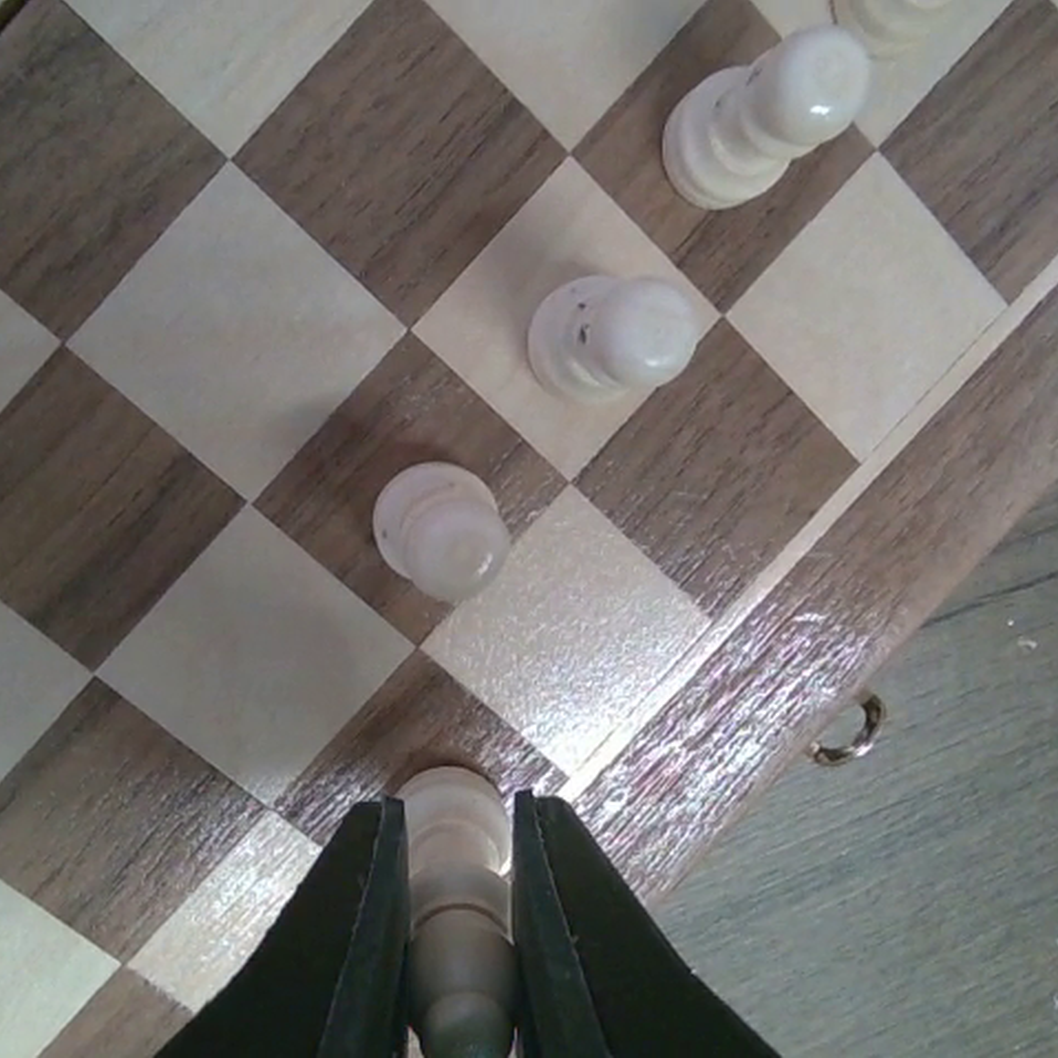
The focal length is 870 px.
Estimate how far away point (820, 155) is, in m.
0.115
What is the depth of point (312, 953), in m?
0.061
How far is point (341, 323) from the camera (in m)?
0.111
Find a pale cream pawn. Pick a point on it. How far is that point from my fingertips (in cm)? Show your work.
Where the fingertips would meet: pixel (462, 850), depth ~ 9.5 cm
Pale cream pawn: pixel (736, 131), depth ~ 9.8 cm
Ahead = object depth - fingertip depth = 9.8 - 9.5 = 0.3 cm
Right of the fingertips ~ 3.1 cm
Down from the fingertips ~ -8.1 cm
Total distance = sqrt(ahead**2 + right**2 + down**2) = sqrt(0.3**2 + 3.1**2 + (-8.1)**2) = 8.7 cm
